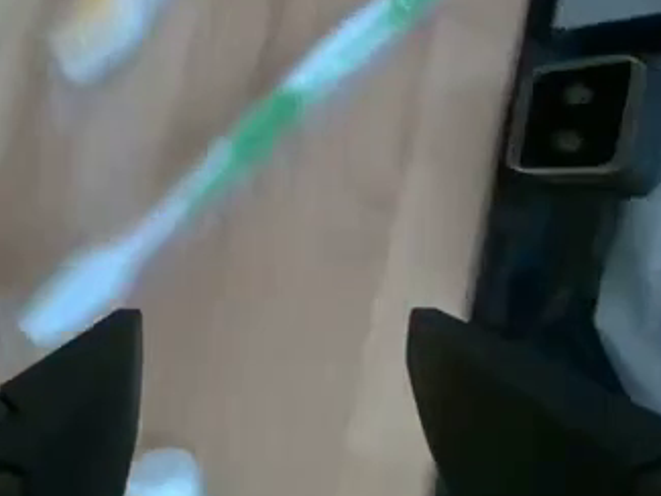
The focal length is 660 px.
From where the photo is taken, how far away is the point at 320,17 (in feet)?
0.73

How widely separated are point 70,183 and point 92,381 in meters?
0.11

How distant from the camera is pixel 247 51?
0.21 m

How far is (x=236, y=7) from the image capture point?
0.20 meters

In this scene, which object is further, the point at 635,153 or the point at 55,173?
the point at 635,153

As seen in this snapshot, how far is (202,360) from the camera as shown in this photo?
0.20m

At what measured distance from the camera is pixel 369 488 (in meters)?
0.24

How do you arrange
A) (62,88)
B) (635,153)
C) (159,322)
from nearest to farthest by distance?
(62,88), (159,322), (635,153)

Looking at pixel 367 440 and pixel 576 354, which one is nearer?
pixel 367 440

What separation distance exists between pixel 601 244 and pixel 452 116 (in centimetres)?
6.9

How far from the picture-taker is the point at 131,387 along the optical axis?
0.09 metres

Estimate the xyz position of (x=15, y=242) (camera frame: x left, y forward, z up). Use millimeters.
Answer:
(85, 167, 1)

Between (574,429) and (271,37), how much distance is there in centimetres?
16.9

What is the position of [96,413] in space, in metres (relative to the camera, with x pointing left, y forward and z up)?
(0.028, 0.076, -0.020)

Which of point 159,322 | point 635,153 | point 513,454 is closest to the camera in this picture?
point 513,454

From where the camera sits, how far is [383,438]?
0.806ft

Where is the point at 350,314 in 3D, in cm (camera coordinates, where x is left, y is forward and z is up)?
(-0.6, 23.5, -2.3)

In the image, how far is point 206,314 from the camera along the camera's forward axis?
0.662 ft

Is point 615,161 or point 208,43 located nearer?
point 208,43

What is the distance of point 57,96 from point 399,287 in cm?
13.6

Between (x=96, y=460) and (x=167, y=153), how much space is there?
0.422 ft

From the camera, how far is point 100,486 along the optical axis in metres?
0.08

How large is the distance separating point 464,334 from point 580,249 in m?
0.17
